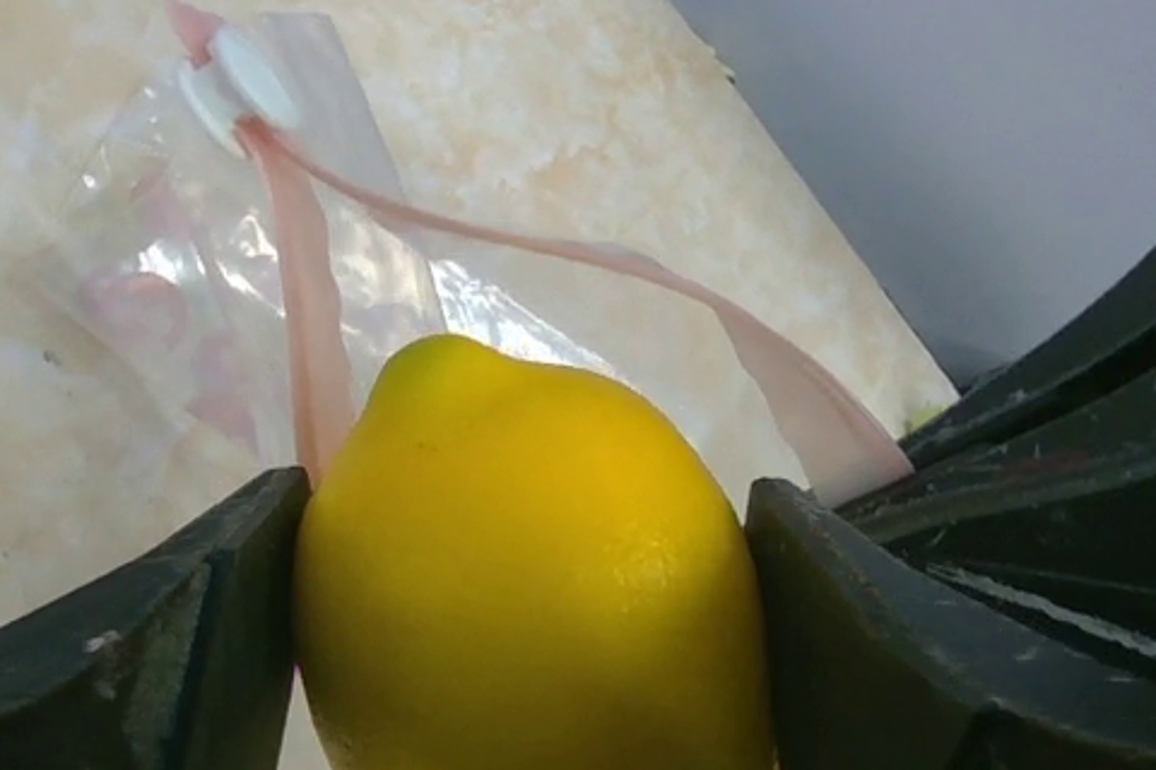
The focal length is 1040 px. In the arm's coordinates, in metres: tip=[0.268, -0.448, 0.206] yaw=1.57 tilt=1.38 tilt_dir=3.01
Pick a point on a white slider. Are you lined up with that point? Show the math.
White slider: pixel (232, 87)
Where the gripper would land if lowered vertically: (523, 505)
Offset right in the picture: about -0.009 m
Offset up in the picture: about 0.201 m
Picture right, in the arm's axes = (cos(yaw), sin(yaw)) = (cos(1.57), sin(1.57)) = (0.001, 1.000)
Picture up, in the arm's axes = (-sin(yaw), cos(yaw)) = (-1.000, 0.001)
Move = offset right * picture right + offset up * picture up = -0.009 * (0.001, 1.000) + 0.201 * (-1.000, 0.001) = (-0.201, -0.009) m
New position = tip + move = (0.268, -0.448) + (-0.201, -0.009) = (0.067, -0.457) m
Length of the move = sqrt((-0.201)^2 + (-0.009)^2) = 0.201 m
Lined up (within 0.02 m)? 0.201 >= 0.02, so no
